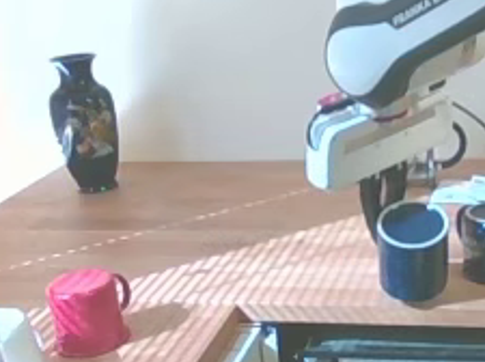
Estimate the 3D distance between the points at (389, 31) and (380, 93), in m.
0.061
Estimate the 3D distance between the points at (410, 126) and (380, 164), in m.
0.058
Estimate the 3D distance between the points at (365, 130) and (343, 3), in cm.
14.0
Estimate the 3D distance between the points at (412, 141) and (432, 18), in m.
0.294
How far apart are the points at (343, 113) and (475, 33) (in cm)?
25.8
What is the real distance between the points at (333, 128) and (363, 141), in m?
0.051
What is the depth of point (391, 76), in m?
0.768
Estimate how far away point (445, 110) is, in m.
1.014
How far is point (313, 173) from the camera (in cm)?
94.6
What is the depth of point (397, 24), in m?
0.740
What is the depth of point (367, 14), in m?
0.762
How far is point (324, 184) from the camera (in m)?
0.942
